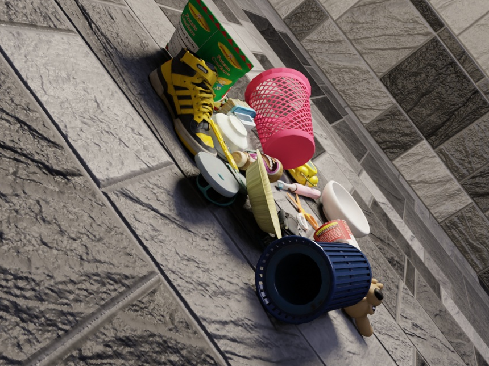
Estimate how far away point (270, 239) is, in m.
1.028
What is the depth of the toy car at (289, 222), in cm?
109.7
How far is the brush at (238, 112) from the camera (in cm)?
128.5
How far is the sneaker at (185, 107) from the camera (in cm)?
102.6
